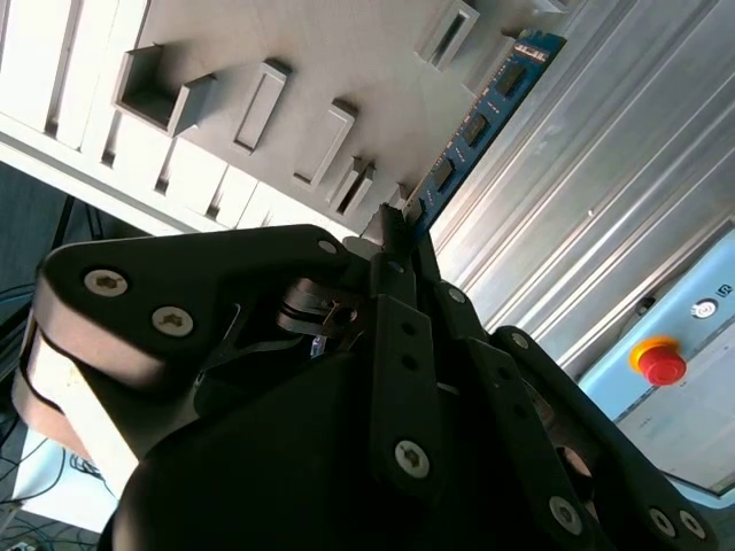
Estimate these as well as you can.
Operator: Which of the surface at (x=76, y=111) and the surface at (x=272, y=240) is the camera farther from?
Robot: surface at (x=76, y=111)
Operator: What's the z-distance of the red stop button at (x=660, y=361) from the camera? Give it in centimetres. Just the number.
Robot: 32.6
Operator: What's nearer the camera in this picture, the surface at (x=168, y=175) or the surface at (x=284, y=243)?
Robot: surface at (x=284, y=243)
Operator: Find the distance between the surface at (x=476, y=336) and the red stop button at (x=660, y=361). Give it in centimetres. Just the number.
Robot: 28.3
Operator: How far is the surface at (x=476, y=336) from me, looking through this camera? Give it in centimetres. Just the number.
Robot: 11.8
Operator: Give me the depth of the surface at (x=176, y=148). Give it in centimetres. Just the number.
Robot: 31.3
